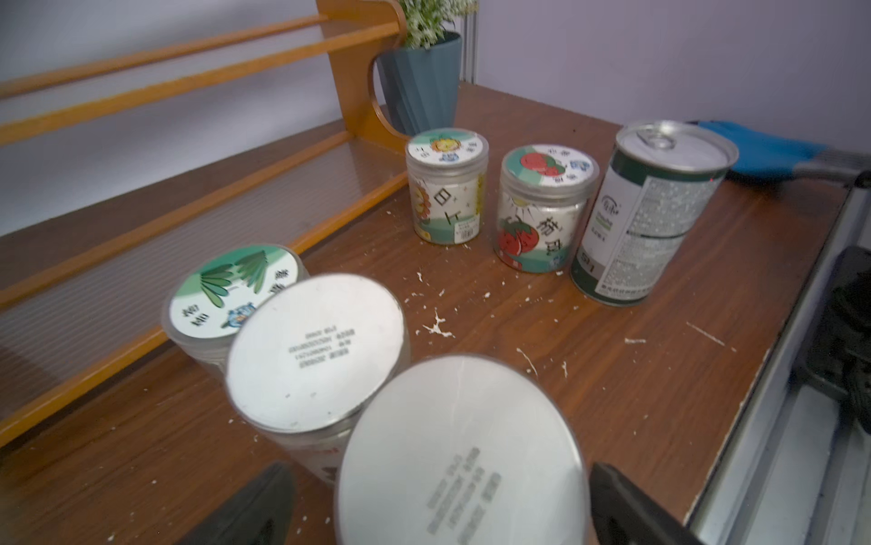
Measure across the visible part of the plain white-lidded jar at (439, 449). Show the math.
Actual span ≈ 7.6 cm
Edges: (347, 449), (578, 449)
Span in pixels = 578 − 347 = 231 px
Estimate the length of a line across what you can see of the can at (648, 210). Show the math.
Actual span ≈ 7.1 cm
Edges: (602, 181), (685, 235)
Span in pixels = √((685 − 602)² + (235 − 181)²) = 99 px
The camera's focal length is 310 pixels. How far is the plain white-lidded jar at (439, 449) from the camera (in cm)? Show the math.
Distance = focal length × actual span / span in pixels = 310 × 7.6 / 231 = 10.2 cm
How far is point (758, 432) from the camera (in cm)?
21.3
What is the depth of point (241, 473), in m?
0.198
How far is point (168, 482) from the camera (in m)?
0.198
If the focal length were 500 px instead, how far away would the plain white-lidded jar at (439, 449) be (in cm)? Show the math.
Distance = focal length × actual span / span in pixels = 500 × 7.6 / 231 = 16.5 cm
